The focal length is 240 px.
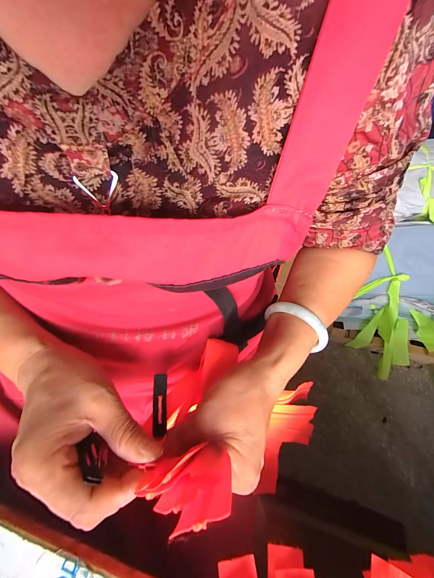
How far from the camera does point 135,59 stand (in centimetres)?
11.7

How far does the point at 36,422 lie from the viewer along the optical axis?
0.155 metres

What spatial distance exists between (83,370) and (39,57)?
190 mm

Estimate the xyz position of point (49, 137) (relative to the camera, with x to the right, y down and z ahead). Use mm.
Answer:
(-89, -81, 128)

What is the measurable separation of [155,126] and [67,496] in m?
0.217

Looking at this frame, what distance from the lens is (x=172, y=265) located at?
153 mm

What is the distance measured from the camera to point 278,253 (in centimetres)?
19.7

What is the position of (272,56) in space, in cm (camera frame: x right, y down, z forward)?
(2.9, -12.0, 12.4)

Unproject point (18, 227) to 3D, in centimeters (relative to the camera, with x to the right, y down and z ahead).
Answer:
(-10.2, -3.2, 12.4)

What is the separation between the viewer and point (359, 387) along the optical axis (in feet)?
3.153

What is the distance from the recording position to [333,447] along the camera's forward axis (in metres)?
0.888

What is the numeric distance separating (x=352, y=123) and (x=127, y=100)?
12.2 cm

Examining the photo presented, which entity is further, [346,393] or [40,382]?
[346,393]

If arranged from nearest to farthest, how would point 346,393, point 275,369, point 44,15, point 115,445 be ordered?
1. point 44,15
2. point 115,445
3. point 275,369
4. point 346,393

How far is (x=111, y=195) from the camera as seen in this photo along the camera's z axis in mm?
151

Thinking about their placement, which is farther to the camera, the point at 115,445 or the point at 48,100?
the point at 115,445

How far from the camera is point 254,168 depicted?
0.150 meters

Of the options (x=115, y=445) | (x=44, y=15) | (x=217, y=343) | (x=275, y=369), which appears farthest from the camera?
(x=217, y=343)

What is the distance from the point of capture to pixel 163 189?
0.513ft

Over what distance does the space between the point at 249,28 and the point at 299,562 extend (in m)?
0.392

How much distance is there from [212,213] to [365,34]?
111mm

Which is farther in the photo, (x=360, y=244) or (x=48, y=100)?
(x=360, y=244)
